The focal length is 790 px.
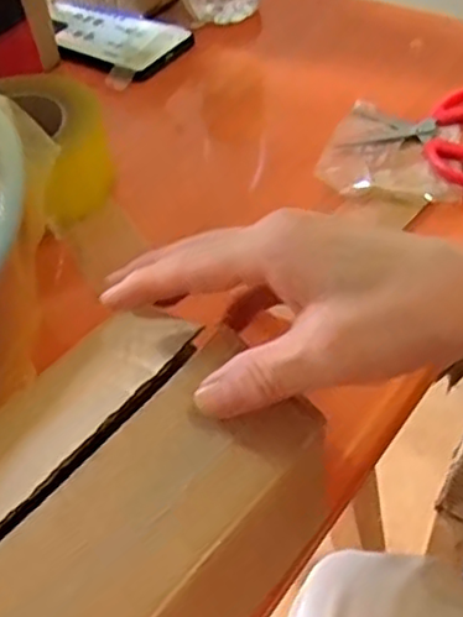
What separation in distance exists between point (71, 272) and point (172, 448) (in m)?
0.23

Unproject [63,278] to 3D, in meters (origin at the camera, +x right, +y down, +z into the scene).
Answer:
(-0.105, -0.019, 0.483)

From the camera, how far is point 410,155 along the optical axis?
529 millimetres

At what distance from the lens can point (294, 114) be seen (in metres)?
0.68

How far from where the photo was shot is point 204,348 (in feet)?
1.01

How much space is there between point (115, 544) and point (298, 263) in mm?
115

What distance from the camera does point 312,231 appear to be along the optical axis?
0.28 m

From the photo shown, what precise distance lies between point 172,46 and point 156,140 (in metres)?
0.14

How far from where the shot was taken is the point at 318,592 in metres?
0.57

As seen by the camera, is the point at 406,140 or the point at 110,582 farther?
the point at 406,140

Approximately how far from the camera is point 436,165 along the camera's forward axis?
1.670ft

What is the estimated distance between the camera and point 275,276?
0.913ft

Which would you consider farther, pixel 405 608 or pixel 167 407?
pixel 405 608

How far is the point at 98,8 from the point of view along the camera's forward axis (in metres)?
0.69

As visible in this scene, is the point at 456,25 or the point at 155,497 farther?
the point at 456,25

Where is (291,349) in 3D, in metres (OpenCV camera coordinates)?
(0.020, 0.014, 0.273)

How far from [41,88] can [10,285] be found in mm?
188

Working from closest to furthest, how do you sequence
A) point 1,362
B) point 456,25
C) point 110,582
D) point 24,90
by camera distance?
1. point 110,582
2. point 1,362
3. point 24,90
4. point 456,25

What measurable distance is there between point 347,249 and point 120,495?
0.12m

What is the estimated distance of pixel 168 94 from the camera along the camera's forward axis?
73.3 cm

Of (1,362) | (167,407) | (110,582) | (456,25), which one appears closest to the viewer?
(110,582)

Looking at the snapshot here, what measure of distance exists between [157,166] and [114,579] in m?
0.56

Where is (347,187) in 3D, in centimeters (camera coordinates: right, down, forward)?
(7.3, -7.7, 50.3)
